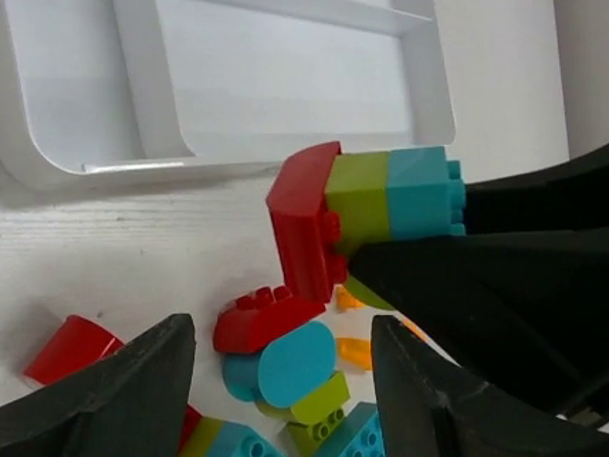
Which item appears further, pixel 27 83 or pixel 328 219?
pixel 27 83

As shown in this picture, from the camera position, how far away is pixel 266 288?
32.2 centimetres

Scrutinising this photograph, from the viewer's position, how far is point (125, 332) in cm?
27.5

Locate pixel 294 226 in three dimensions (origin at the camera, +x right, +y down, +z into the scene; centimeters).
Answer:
(-0.3, 0.0, 17.0)

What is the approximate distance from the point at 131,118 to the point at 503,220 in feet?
0.625

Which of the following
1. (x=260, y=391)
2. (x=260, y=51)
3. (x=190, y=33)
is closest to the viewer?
(x=260, y=391)

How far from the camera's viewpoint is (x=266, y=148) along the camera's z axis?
0.351 metres

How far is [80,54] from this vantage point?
0.905 ft

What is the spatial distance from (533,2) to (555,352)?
641 mm

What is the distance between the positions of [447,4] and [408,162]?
0.415 meters

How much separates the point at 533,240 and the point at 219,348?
0.192m

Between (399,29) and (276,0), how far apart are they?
0.135 metres

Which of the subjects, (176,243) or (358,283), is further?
(176,243)

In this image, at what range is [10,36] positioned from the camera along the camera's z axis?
21.3cm

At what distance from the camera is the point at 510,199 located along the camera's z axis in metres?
0.205

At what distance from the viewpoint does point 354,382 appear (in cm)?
38.5

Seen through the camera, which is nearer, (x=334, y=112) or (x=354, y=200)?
(x=354, y=200)

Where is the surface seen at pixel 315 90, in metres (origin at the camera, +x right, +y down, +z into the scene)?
(0.008, -0.095, 0.389)

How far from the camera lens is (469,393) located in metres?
0.088

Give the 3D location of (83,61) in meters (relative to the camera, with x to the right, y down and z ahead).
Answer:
(-0.108, -0.081, 0.276)

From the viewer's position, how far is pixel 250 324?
0.293 meters

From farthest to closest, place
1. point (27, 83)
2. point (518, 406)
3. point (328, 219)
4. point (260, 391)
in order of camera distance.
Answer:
point (260, 391) → point (27, 83) → point (328, 219) → point (518, 406)

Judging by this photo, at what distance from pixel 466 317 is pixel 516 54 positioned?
54.5 cm
